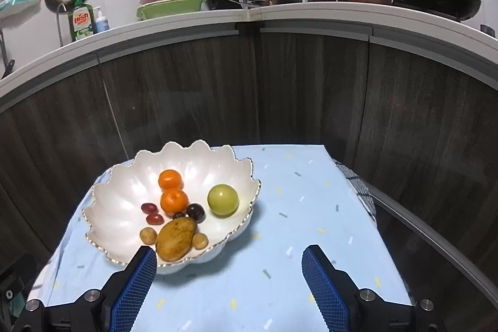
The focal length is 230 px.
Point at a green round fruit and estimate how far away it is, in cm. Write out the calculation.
Position in the image: (222, 199)
Opposite edges: (218, 184), (227, 215)
Size in the image = √((227 − 218)² + (215 − 184)²) = 32 px
Real size ≈ 4.8 cm
Depth = focal length × real size ÷ size in the image = 230 × 4.8 ÷ 32 = 34.5 cm
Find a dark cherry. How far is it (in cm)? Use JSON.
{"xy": [195, 211], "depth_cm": 35.2}
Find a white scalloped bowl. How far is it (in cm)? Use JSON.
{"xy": [116, 219], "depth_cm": 36.3}
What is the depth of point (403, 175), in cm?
36.5
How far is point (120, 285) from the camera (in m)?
0.078
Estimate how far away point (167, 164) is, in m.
0.447
